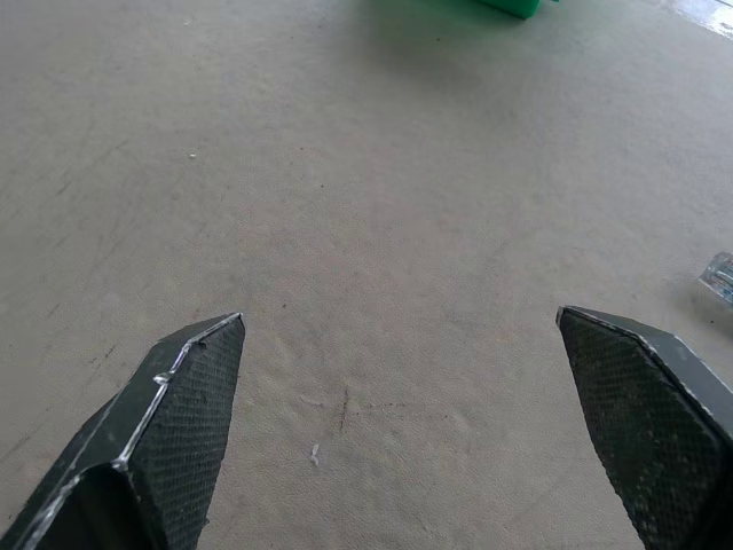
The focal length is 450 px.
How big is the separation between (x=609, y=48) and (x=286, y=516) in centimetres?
24.6

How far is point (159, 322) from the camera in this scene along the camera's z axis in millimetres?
130

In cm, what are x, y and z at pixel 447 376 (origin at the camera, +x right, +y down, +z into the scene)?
(2.5, 2.9, 12.9)

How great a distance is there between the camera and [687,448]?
61 millimetres

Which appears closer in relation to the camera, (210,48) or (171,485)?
(171,485)

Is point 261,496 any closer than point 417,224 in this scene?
Yes

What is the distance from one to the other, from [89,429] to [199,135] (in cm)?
13.3

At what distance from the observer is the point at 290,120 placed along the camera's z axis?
17.7 cm

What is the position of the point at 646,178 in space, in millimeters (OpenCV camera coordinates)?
(112, -38, 175)

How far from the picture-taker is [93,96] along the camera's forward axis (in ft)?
0.57

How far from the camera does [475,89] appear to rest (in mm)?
194

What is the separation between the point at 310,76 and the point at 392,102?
3.7cm

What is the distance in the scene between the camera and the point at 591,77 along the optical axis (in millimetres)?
206

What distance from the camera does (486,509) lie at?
0.11 metres

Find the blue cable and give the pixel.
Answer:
(719, 275)

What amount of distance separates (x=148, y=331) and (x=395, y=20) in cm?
18.3

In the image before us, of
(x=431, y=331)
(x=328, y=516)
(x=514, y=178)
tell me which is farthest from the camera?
(x=514, y=178)

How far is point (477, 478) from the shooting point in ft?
0.38
